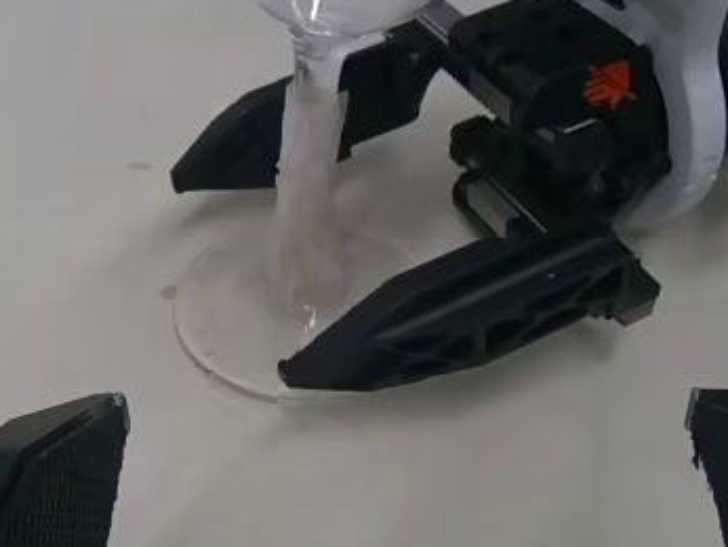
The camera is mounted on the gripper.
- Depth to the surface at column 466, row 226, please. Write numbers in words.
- two hundred forty-four millimetres
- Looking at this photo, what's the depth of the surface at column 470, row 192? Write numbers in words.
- two hundred thirty-two millimetres
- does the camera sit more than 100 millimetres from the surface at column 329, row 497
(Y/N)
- Y
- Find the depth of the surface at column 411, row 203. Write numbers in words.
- two hundred fifty-one millimetres
